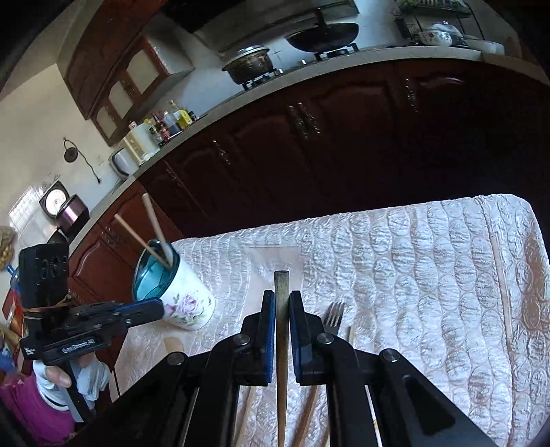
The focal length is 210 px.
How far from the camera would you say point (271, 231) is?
0.354 meters

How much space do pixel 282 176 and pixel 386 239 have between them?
768mm

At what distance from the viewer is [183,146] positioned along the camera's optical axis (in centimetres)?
93.6

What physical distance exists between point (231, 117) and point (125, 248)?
1.054 meters

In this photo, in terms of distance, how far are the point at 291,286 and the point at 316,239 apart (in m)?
0.081

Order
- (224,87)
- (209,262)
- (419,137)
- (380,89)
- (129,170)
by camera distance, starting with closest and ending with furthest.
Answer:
(209,262) → (380,89) → (419,137) → (224,87) → (129,170)

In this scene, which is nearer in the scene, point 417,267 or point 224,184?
point 417,267

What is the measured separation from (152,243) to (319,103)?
27.79 inches

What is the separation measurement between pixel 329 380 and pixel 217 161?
1.063 m

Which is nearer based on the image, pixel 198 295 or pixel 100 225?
pixel 198 295

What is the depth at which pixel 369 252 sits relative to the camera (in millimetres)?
263

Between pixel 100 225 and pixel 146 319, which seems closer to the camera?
pixel 146 319

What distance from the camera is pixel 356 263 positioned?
27.1cm

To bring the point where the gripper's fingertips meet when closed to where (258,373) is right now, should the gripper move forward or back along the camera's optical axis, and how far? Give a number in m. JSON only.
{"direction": "back", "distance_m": 0.063}

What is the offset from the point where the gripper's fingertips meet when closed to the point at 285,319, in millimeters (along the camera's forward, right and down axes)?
(-19, 3, 4)

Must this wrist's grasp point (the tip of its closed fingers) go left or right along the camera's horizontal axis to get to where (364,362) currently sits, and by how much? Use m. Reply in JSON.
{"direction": "right", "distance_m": 0.032}

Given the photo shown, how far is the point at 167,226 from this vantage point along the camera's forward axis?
1.440 m

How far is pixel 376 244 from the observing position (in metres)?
0.260

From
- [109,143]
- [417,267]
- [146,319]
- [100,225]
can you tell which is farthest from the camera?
[109,143]

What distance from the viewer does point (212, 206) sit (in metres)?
1.233

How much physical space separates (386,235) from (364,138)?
617mm

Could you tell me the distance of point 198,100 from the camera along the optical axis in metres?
1.224

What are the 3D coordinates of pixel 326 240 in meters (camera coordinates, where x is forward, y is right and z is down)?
(0.298, 0.070, -0.006)

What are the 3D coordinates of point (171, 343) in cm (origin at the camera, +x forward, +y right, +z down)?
(34.6, -20.9, 19.5)

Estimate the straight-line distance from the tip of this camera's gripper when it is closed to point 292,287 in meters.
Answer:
0.190

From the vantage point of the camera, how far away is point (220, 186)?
1092mm

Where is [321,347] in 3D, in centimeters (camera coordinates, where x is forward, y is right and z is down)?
(7.5, 1.7, 4.0)
